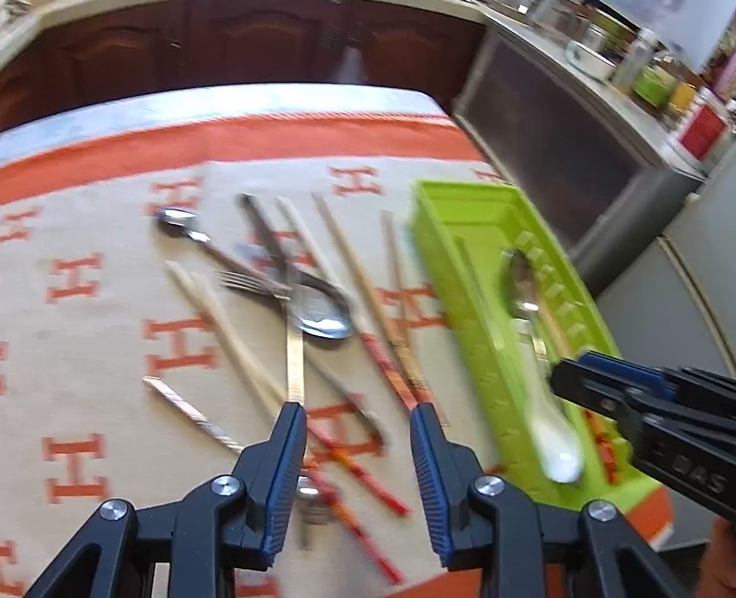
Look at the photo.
depth at the surface at (129, 83)	63.7 centimetres
depth at the surface at (447, 220)	33.3 centimetres
depth at the surface at (368, 304)	27.3 centimetres
depth at the surface at (630, 409)	13.9 centimetres
depth at the surface at (346, 209)	32.3 centimetres
depth at the surface at (174, 520)	6.5 centimetres
the surface at (78, 383) camera distance	18.9 centimetres
